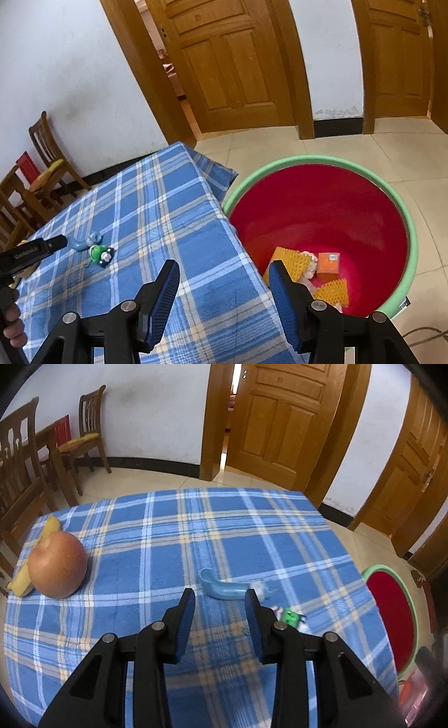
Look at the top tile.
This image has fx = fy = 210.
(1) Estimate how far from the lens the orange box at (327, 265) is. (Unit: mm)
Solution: 348
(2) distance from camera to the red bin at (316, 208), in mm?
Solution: 325
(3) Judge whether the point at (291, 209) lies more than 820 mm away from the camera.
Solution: no
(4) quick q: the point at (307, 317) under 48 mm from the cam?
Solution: no
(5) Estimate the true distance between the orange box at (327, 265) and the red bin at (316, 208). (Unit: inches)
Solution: 4.9
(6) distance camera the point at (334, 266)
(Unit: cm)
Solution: 34.1
